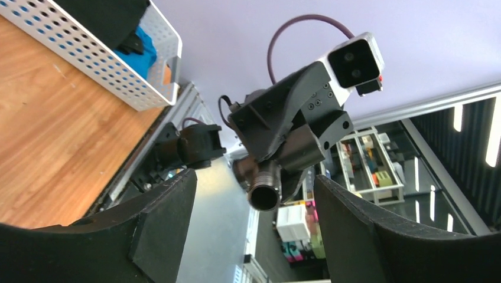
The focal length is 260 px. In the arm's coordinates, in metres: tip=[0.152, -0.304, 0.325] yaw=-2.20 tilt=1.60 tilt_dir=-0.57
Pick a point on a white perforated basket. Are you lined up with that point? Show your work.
White perforated basket: at (39, 17)
Going straight down, the gripper lands at: (253, 175)
Error right in the image ≈ -0.116 m
Error up in the image ≈ 0.258 m
Image right, in the arm's axes = (cos(yaw), sin(yaw)) = (cos(-2.20), sin(-2.20)) = (-0.589, -0.808)
Image up, in the arm's axes = (-sin(yaw), cos(yaw)) = (0.808, -0.589)
Move = error right · image right + error up · image up = -0.116 · (-0.589, -0.808) + 0.258 · (0.808, -0.589) = (0.277, -0.058) m
New position = tip + move = (0.152, -0.304) + (0.277, -0.058) = (0.429, -0.362) m
Distance to move = √(0.277² + (-0.058)²) = 0.283 m
Lined up (within 0.02 m)? 0.283 ≥ 0.02, so no
